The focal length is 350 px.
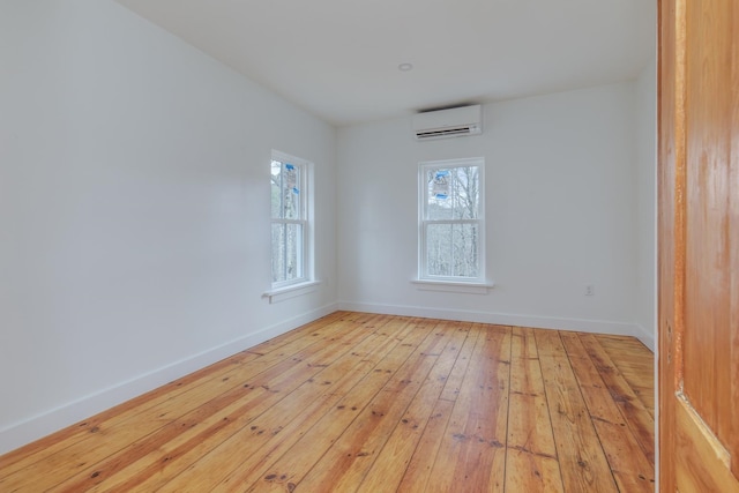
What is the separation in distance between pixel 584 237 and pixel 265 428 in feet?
11.4

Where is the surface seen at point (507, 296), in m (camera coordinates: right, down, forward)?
(1.57, 0.56, 3.92)

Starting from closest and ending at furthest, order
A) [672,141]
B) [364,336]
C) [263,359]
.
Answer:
[672,141] → [263,359] → [364,336]

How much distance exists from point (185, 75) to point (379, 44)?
1.50m

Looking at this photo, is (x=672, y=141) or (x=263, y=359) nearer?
(x=672, y=141)

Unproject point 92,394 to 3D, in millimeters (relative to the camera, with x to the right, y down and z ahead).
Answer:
(-1623, 867, 2027)

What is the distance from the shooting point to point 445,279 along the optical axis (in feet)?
14.0

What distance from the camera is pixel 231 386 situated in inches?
95.1

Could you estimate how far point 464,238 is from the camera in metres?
4.18

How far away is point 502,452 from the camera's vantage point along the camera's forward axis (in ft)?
5.46

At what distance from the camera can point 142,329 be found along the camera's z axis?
7.56 feet

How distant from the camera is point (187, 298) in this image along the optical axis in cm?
262

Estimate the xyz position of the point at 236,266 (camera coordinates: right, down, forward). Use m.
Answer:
(-1.19, 0.18, 3.08)

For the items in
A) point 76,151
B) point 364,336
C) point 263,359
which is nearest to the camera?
point 76,151

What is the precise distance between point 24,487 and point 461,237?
392cm

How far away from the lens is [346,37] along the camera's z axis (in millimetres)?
2590

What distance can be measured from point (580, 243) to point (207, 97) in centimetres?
381

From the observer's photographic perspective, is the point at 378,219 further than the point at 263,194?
Yes

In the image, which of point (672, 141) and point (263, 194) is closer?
point (672, 141)

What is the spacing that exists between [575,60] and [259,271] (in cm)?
342

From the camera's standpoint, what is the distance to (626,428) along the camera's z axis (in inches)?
72.3

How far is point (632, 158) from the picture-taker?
342 cm

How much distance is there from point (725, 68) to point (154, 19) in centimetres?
299
